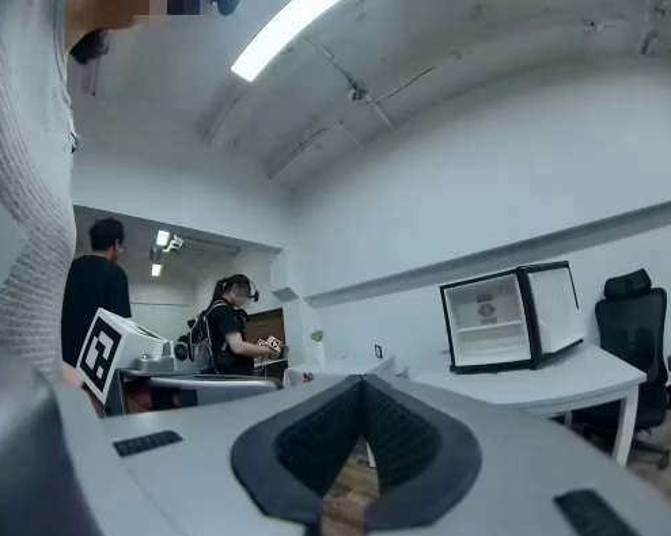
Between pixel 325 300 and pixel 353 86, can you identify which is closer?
pixel 353 86

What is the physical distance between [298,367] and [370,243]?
150.3 centimetres

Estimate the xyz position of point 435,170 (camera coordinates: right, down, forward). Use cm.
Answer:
(95.6, -97.7, 178.1)

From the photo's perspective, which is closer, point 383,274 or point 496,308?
point 496,308

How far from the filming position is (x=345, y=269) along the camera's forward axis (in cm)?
238.2

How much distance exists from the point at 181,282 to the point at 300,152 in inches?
172.15

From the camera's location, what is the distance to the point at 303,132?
2.544 metres

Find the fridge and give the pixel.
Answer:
(514, 318)

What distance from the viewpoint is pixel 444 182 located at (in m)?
1.704

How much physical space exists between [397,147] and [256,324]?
3557 mm

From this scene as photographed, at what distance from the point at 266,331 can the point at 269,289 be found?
2.342ft

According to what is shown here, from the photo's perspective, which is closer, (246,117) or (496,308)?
(496,308)

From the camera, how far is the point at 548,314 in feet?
2.239

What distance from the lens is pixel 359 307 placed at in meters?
2.277

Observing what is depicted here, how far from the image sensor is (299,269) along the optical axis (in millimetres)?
2981

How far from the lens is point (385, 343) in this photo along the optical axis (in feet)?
6.494

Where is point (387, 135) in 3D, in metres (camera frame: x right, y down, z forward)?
(0.605, -1.648, 2.247)

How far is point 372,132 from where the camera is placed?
2379 millimetres
